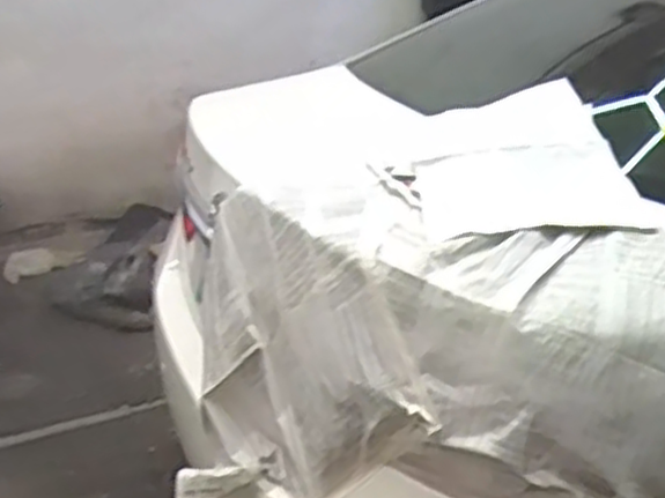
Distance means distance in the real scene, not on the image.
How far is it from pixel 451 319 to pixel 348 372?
182 millimetres

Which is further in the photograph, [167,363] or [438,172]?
[167,363]

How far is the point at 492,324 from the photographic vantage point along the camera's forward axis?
3.262 feet

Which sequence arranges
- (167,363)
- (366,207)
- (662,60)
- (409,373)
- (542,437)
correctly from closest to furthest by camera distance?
(542,437) < (409,373) < (366,207) < (167,363) < (662,60)

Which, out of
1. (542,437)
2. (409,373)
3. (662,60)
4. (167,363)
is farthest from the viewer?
(662,60)

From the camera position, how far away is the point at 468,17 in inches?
89.46

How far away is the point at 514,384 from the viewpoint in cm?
97.5

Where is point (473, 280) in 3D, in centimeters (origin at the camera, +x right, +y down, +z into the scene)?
(17.3, 3.8, 104.5)

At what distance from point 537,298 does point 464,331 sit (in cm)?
9.4

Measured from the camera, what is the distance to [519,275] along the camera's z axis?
3.407 ft

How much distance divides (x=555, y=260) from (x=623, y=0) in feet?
6.13

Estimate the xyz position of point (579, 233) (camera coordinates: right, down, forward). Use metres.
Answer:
(0.324, -0.020, 1.109)

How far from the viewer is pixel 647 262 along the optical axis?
1.05 meters

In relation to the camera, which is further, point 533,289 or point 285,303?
point 285,303

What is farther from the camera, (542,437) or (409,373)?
(409,373)

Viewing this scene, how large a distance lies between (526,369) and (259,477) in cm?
53.0

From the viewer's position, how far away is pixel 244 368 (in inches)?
53.64

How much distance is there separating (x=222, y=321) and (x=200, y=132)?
784 mm

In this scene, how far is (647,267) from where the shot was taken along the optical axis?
3.426 feet

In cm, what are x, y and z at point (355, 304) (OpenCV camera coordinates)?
(3.1, 7.3, 113.4)

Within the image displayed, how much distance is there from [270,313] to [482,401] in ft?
1.41

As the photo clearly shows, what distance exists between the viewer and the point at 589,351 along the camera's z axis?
3.143 feet

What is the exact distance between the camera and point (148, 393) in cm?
274.2
